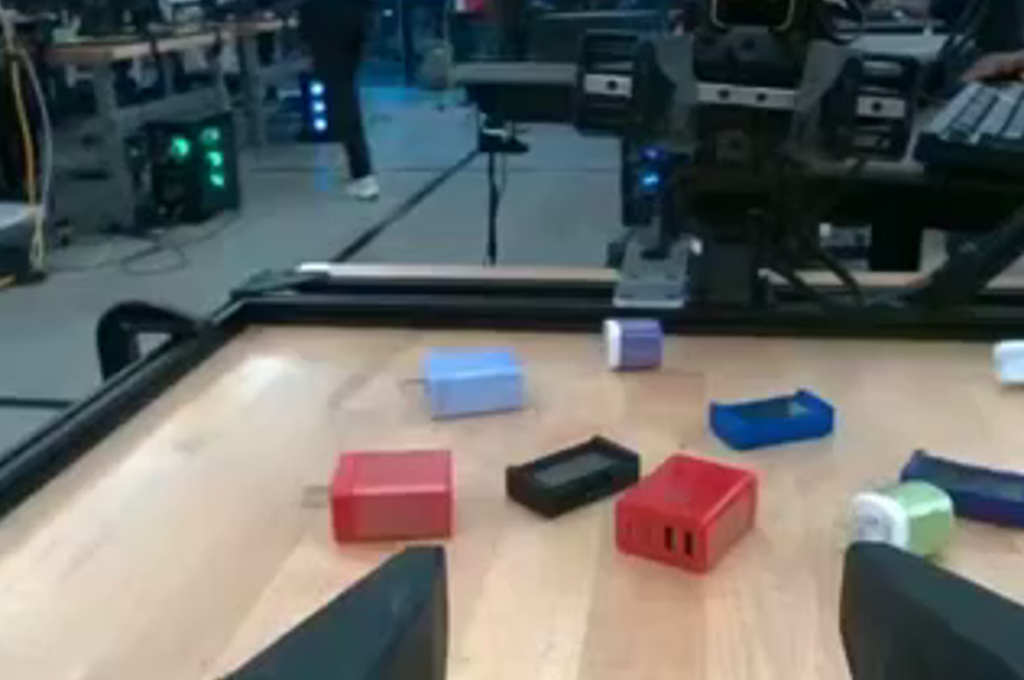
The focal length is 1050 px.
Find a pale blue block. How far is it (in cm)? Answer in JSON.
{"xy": [474, 374], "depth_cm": 63.1}
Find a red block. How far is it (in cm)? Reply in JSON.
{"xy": [688, 510], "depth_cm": 46.2}
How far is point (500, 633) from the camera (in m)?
0.42
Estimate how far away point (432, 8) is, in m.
5.49
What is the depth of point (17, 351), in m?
3.32
